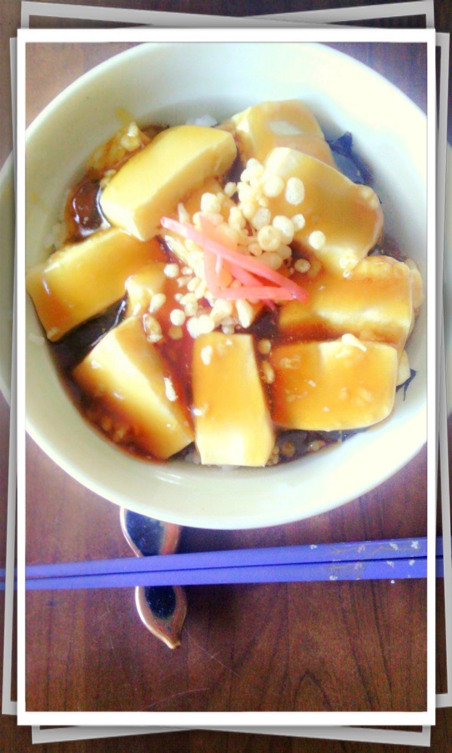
Camera-to-blue chopstick seen at <243, 575> range?
A) 277 millimetres
B) 492 millimetres
C) 156 millimetres
D) 88 millimetres
A
In this picture, how far from the camera is the white ceramic bowl seen at <226, 96>?
A) 277 millimetres
B) 103 millimetres
C) 169 millimetres
D) 455 millimetres
A
What distance separates the yellow tofu slice seen at <138, 389> from the camera?
A) 137 millimetres
B) 270 millimetres
B
The white ceramic bowl seen at <226, 96> to the surface at <355, 47>, how far?
A) 24 millimetres
B) 47 millimetres
B
Let me know the depth of the surface at <355, 47>.
A) 266 millimetres
B) 1145 millimetres
C) 552 millimetres
D) 128 millimetres
A
